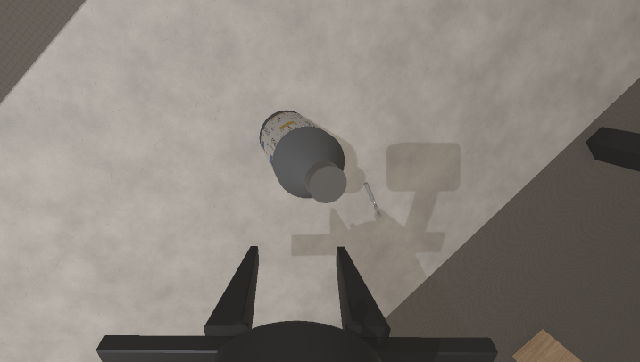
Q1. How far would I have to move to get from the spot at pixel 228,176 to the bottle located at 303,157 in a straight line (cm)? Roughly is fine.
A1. roughly 16 cm

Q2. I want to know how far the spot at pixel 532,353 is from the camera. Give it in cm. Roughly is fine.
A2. roughly 194 cm

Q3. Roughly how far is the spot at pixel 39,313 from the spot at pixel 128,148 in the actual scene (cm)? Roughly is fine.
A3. roughly 24 cm

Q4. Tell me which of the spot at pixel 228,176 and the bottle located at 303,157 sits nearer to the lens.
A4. the bottle located at 303,157

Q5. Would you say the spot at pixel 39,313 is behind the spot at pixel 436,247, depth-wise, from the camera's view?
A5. no

